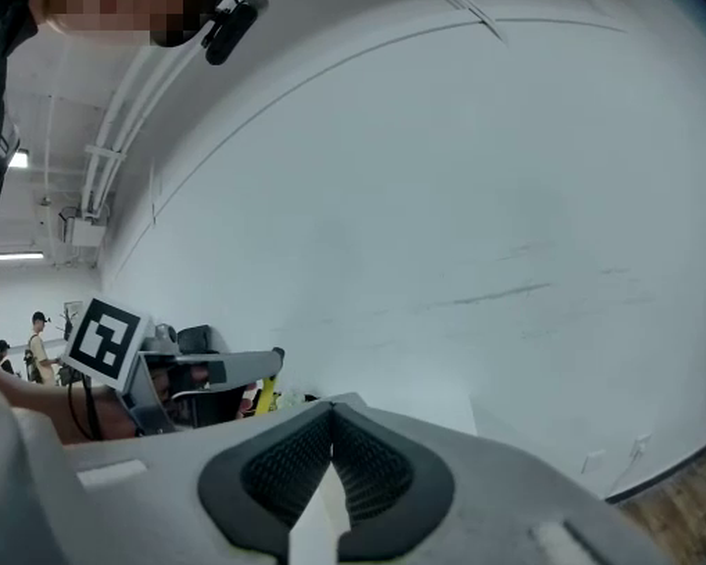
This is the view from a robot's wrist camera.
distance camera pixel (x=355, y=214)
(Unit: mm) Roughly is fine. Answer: 711 millimetres
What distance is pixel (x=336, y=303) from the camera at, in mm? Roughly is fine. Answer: 745 millimetres
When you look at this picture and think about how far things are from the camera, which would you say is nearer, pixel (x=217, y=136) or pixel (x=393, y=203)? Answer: pixel (x=393, y=203)
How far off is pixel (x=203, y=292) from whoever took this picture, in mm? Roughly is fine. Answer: 1058 millimetres
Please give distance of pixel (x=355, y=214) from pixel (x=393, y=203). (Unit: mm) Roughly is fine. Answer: 131 millimetres
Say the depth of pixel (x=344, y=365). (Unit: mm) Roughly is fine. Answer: 735 millimetres
